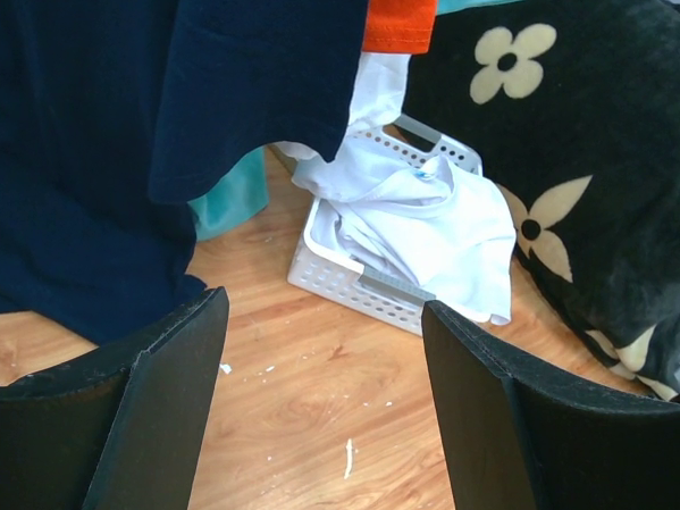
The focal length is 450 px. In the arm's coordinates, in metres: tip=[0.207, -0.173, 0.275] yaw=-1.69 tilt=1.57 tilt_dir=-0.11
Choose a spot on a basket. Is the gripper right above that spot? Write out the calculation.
Basket: at (320, 270)
Going straight down, the gripper lands at: (197, 480)
Gap right in the image ≈ 0.072 m
Gap up in the image ≈ 0.187 m
Image right, in the arm's axes = (cos(yaw), sin(yaw)) = (cos(-1.69), sin(-1.69)) = (-0.119, -0.993)
Image up, in the arm's axes = (-sin(yaw), cos(yaw)) = (0.993, -0.119)
Move = gap right × image right + gap up × image up = 0.072 × (-0.119, -0.993) + 0.187 × (0.993, -0.119) = (0.177, -0.094) m
New position = tip + move = (0.207, -0.173) + (0.177, -0.094) = (0.384, -0.267) m
Distance to move = √(0.177² + (-0.094)²) = 0.200 m
Lined up (within 0.02 m)? 0.200 ≥ 0.02, so no
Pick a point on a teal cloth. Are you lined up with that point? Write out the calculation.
Teal cloth: at (240, 195)
Going straight down, the gripper lands at: (197, 480)
Gap right in the image ≈ -0.017 m, ignoring height (the point only appears right of the landing spot because of the viewpoint)
Gap up in the image ≈ 0.290 m
Image right, in the arm's axes = (cos(yaw), sin(yaw)) = (cos(-1.69), sin(-1.69)) = (-0.119, -0.993)
Image up, in the arm's axes = (-sin(yaw), cos(yaw)) = (0.993, -0.119)
Move = gap right × image right + gap up × image up = -0.017 × (-0.119, -0.993) + 0.290 × (0.993, -0.119) = (0.290, -0.018) m
New position = tip + move = (0.207, -0.173) + (0.290, -0.018) = (0.497, -0.191) m
Distance to move = √(0.290² + (-0.018)²) = 0.291 m
Lined up (within 0.02 m)? 0.291 ≥ 0.02, so no
